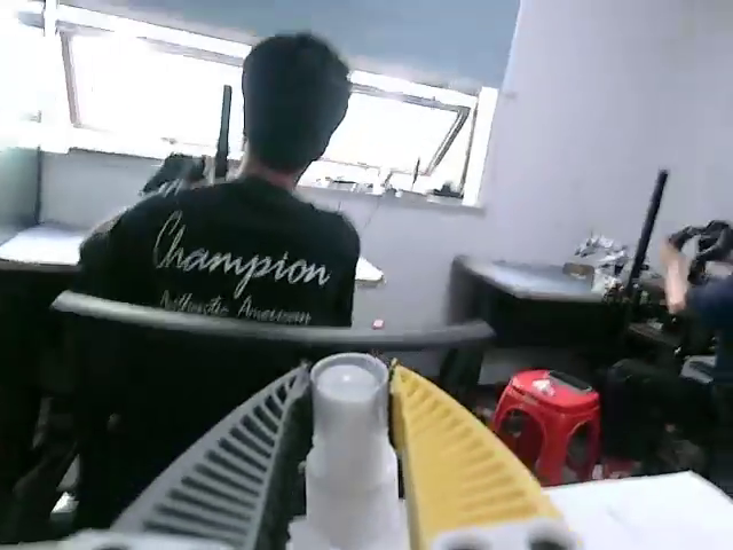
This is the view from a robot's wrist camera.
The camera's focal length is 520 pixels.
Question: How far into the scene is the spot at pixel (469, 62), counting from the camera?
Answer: Maybe 2.018 metres.

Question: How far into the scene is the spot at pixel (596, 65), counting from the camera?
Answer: Maybe 2.237 metres.

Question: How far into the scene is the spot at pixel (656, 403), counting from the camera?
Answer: Maybe 1.623 metres.

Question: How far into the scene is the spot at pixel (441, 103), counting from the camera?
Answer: Maybe 2.138 metres.

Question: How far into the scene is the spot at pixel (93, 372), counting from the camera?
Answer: Maybe 0.544 metres.

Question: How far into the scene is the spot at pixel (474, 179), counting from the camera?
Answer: Maybe 2.263 metres.

